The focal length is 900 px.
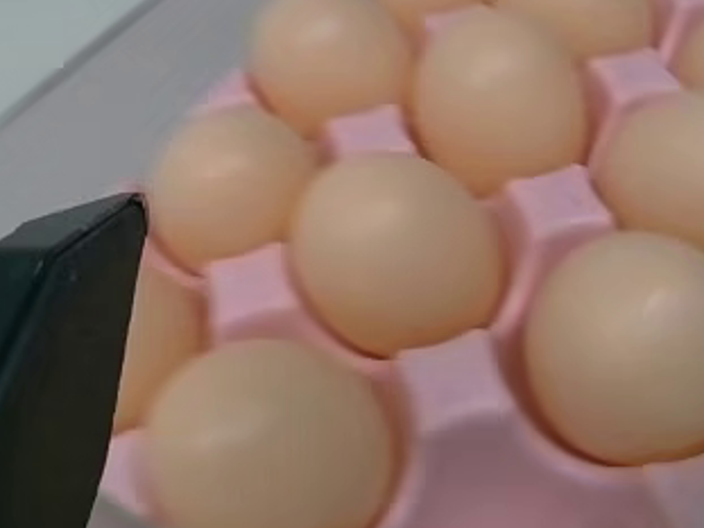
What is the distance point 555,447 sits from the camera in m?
0.159

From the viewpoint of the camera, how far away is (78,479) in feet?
0.273

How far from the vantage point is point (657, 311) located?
0.146 metres

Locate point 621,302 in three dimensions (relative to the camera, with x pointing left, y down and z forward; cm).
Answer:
(-4.4, 0.6, 14.8)

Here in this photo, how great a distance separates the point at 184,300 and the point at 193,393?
0.119 feet

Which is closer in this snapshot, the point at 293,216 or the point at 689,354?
the point at 689,354

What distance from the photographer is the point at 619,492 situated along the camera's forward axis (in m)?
0.150

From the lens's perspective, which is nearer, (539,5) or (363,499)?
(363,499)

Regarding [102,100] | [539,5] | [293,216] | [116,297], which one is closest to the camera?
[116,297]

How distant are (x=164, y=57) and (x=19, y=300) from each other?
8.65 inches

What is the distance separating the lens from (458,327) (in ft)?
0.555

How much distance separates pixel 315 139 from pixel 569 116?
0.187ft

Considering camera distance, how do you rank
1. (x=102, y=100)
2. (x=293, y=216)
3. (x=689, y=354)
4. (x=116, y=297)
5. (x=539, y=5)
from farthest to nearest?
1. (x=102, y=100)
2. (x=539, y=5)
3. (x=293, y=216)
4. (x=689, y=354)
5. (x=116, y=297)

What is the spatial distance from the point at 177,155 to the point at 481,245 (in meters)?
0.063

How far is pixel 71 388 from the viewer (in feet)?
0.265

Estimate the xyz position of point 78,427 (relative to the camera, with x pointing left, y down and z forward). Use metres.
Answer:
(0.025, 0.015, 0.083)

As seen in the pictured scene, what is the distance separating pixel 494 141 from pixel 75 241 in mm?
121

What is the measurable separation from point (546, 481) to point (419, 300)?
0.038 metres

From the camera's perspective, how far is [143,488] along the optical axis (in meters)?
0.152

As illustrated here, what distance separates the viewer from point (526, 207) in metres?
0.178

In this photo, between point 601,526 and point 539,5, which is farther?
point 539,5

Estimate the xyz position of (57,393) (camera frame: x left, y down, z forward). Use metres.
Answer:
(0.025, 0.011, 0.077)

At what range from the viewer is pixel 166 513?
147 mm
